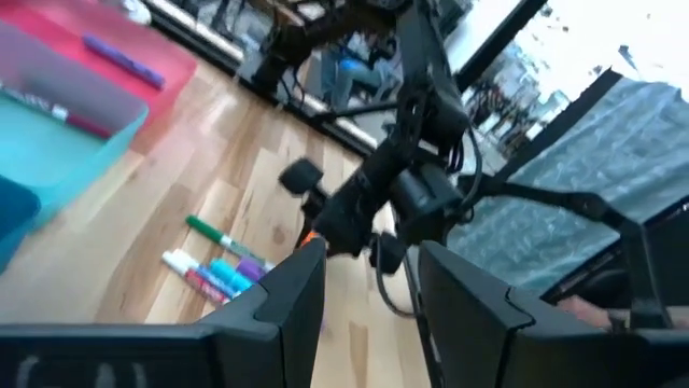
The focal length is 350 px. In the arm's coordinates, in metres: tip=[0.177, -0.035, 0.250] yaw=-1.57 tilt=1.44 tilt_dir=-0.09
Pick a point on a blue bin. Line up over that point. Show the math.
Blue bin: pixel (19, 206)
Spot straight below the gripper: below the picture
Error right in the picture ~ -0.169 m
Error up in the picture ~ 0.130 m
Picture right, in the arm's axes = (cos(yaw), sin(yaw)) = (cos(-1.57), sin(-1.57)) = (0.001, -1.000)
Picture up, in the arm's axes = (-sin(yaw), cos(yaw)) = (1.000, 0.001)
Move = error right * picture right + error up * picture up = -0.169 * (0.001, -1.000) + 0.130 * (1.000, 0.001) = (0.130, 0.169) m
New position = tip + move = (0.177, -0.035) + (0.130, 0.169) = (0.307, 0.134) m
Length of the move = sqrt(0.130**2 + 0.169**2) = 0.213 m
Lined up before moving (within 0.02 m)? 0.213 >= 0.02, so no
